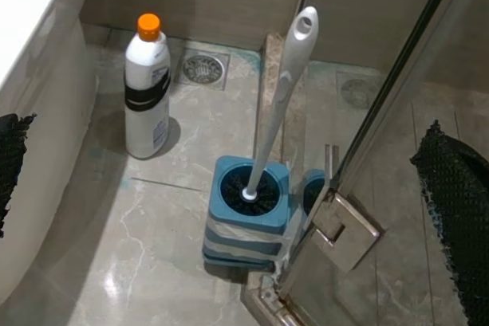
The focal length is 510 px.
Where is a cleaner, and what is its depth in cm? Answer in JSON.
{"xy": [147, 56], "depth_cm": 72.1}
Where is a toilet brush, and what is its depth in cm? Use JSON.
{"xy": [250, 212], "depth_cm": 65.7}
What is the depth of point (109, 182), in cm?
87.0
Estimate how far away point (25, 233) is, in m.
0.716
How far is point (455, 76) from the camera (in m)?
0.323
